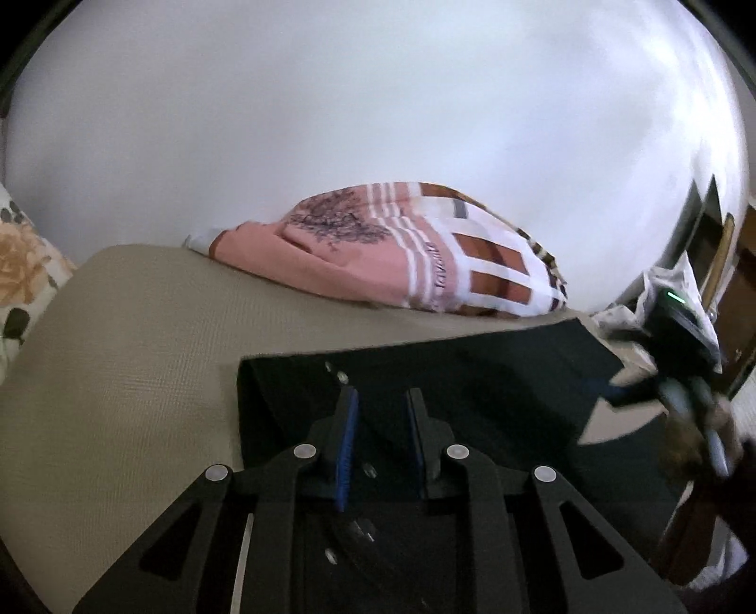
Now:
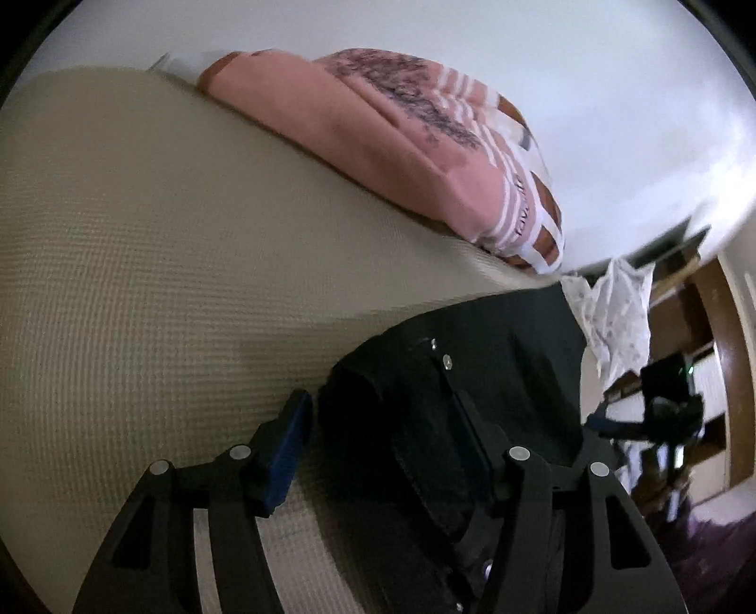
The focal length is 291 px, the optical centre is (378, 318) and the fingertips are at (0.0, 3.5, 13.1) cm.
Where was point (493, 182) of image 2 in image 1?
[395, 257]
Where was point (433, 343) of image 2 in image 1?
[328, 367]
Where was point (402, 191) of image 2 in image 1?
[331, 289]
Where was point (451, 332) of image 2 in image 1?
[347, 359]
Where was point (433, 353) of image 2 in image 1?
[326, 371]
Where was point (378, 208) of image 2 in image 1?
[319, 303]
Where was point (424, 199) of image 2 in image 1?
[344, 289]
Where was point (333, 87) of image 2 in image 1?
[272, 241]
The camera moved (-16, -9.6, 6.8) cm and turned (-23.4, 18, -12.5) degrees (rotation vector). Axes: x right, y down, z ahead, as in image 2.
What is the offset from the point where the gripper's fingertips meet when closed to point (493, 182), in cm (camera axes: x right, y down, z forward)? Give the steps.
Same point in image 1: (395, 257)
Lens distortion: too large to triangulate
Depth by eye ~ 23.3 cm
Right of the camera ~ 10.7 cm
Down from the camera ~ -12.7 cm
From the fingertips = (right, down, depth) - fingertips = (10.7, -12.7, 23.3) - (0.0, 3.5, 13.1) = (10.7, -16.2, 10.2) cm
Between the fingers? no
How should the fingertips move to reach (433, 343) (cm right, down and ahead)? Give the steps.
Same point in image 1: (328, 367)
Lens distortion: small
Corrected for the turn = (328, 367) rotated by (23.4, -18, 12.5) degrees = (225, 220)
Parallax in x = 225 - 433 = -208 px
Pixels from centre = 225 - 378 = -153 px
Depth = (focal length * move right - pixels from centre * move ahead) / parallax = (291 * (-16) - (-153) * 6.8) / (-208) = (-4656 - (-1040.4)) / (-208) = -3615.6 / (-208) = 17.4 cm
Right of the camera = (x - centre x) * depth / focal length = (433 - 378) * 17.4 / 291 = 3.3 cm
Down from the camera = (y - centre y) * depth / focal length = (343 - 318) * 17.4 / 291 = 1.5 cm
From the fingertips = (right, down, depth) - fingertips = (3.3, 1.5, 17.4) - (0.0, 3.5, 13.1) = (3.3, -2.0, 4.3) cm
Between the fingers? no
